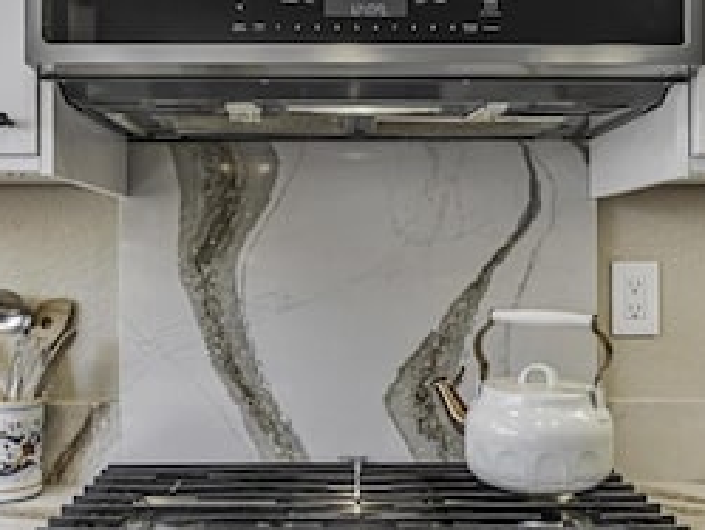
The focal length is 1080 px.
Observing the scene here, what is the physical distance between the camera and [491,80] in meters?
1.34

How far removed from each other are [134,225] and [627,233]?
2.55 feet

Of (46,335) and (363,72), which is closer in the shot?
(363,72)

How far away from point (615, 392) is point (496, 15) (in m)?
0.74

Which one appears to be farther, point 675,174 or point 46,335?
point 46,335

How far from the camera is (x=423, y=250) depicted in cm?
169

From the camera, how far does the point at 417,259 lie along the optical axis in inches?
66.6

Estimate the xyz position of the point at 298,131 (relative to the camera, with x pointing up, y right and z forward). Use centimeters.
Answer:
(20, -8, 162)

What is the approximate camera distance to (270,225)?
1682 millimetres

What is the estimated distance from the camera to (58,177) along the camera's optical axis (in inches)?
53.2

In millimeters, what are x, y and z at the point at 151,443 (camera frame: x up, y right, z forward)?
(-276, -313, 1682)

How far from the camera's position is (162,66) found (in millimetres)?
1258

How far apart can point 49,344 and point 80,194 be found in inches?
9.5

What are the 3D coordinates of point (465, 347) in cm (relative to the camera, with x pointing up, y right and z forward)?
(-13, 18, 170)

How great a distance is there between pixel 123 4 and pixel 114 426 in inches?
28.4

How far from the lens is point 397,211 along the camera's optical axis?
169cm

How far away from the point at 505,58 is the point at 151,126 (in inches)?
21.9

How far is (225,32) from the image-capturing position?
1.25 meters

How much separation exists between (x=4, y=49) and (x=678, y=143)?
2.75 ft

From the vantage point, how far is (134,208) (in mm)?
1675
